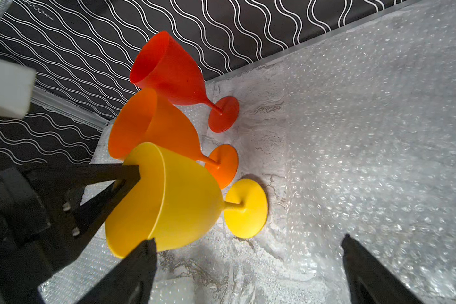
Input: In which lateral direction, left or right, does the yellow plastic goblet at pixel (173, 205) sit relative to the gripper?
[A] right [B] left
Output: B
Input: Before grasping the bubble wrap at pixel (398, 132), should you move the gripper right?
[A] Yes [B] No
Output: A
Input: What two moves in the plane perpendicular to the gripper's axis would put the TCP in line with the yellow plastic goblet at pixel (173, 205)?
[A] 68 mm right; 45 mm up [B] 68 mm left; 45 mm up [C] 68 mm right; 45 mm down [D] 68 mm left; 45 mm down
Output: D
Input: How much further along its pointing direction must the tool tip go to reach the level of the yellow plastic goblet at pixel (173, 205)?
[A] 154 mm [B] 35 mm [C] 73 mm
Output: C
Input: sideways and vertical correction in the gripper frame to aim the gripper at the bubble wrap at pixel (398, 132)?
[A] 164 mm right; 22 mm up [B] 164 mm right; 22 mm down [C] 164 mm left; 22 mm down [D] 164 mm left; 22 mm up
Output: B
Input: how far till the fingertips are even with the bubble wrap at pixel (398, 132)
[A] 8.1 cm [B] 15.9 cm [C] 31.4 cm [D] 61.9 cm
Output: B
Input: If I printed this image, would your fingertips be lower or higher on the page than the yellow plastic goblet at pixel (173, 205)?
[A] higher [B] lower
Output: B
